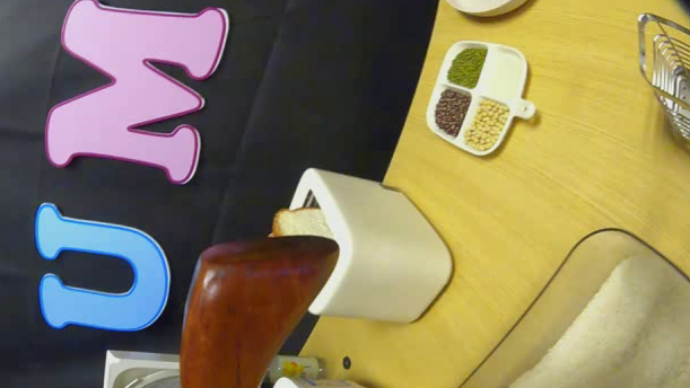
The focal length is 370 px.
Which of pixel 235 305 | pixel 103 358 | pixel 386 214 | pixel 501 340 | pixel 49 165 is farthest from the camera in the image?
pixel 103 358

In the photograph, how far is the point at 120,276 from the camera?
0.632 metres

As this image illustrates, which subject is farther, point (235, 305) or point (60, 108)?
point (60, 108)

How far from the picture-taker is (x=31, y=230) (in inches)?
20.84

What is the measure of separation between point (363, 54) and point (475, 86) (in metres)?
0.272

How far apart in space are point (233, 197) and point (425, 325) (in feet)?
1.433

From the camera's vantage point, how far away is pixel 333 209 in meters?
0.439

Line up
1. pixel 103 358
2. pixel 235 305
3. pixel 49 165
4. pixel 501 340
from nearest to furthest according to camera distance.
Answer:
pixel 235 305, pixel 501 340, pixel 49 165, pixel 103 358

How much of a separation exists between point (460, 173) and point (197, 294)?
0.462m

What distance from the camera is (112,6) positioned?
0.466 meters

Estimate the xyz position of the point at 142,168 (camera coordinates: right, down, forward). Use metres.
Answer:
(-0.368, -0.063, 0.595)

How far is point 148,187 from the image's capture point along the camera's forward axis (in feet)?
1.999

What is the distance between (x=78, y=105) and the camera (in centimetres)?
50.5

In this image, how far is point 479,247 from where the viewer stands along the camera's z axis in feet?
1.407

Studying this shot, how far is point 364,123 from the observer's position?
70.2 centimetres

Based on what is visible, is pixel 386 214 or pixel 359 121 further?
pixel 359 121

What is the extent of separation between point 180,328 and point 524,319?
2.335 ft

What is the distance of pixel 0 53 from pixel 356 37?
2.253ft

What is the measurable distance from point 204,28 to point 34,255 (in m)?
0.638

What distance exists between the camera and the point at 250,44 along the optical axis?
583 millimetres

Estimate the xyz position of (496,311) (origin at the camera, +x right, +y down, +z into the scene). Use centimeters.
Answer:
(18.5, 14.0, 37.4)

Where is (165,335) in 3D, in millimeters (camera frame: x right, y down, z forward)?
(-398, 370, 693)

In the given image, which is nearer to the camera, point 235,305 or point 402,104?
point 235,305
